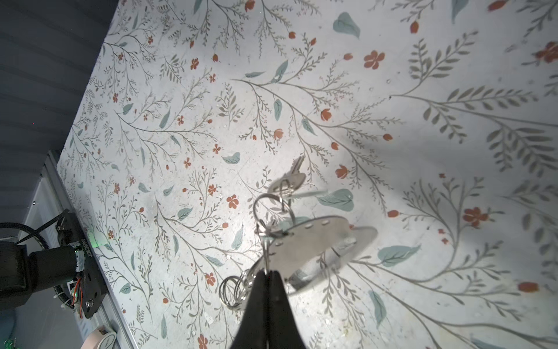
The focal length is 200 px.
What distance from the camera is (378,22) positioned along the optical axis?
18.1cm

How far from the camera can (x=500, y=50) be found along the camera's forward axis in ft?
0.47

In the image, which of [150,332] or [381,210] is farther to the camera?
[150,332]

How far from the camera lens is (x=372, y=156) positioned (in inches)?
6.90

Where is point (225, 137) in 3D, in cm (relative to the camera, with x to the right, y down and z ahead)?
(-5.6, -3.9, 25.1)

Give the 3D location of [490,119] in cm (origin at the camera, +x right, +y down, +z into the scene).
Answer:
(16.2, -3.5, 14.3)

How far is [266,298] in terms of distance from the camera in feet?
0.24

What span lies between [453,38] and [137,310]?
19.08 inches

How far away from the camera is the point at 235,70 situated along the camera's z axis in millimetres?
252

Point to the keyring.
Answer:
[304, 241]

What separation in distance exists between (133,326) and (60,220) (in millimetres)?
289

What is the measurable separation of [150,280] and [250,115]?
27.3 centimetres

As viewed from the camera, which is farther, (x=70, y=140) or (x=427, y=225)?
(x=70, y=140)

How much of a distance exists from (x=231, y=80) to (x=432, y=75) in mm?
209

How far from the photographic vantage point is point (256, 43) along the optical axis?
24.0cm

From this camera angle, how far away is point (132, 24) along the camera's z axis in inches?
14.57

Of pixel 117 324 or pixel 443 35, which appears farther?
pixel 117 324

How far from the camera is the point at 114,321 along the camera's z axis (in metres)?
0.33
